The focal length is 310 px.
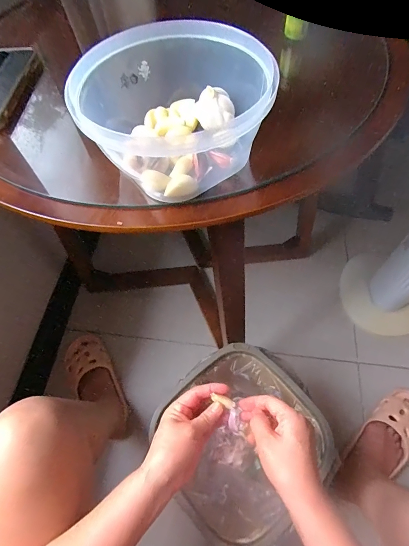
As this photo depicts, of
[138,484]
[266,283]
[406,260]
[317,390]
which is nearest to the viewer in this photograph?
[138,484]

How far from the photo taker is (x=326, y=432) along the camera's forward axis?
46.9 cm

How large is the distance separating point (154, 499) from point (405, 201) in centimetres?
83.5

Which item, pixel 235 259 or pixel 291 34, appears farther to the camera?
pixel 235 259

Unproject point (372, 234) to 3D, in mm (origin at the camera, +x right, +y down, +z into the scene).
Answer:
(461, -106, 859)

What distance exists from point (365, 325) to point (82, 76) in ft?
2.659

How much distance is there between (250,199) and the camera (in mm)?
274

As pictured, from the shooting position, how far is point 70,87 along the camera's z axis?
24.2 centimetres

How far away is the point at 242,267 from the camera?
88.6cm

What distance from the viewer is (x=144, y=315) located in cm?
93.1

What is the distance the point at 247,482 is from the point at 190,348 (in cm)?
39.2

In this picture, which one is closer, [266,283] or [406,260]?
[406,260]

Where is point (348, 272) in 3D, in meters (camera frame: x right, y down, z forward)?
(0.402, -0.002, 0.871)

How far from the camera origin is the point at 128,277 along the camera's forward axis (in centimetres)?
94.1

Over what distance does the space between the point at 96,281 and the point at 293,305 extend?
1.870 feet

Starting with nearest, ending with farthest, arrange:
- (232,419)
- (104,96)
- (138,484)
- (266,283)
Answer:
1. (104,96)
2. (138,484)
3. (232,419)
4. (266,283)

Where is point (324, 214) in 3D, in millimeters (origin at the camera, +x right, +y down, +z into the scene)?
(328, -159, 857)

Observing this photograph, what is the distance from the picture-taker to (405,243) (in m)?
0.674

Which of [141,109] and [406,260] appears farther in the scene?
[406,260]

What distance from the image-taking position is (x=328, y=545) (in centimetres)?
27.0

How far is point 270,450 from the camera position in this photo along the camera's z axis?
0.313 metres

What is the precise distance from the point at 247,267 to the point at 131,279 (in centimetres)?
34.9

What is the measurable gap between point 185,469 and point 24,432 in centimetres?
16.8
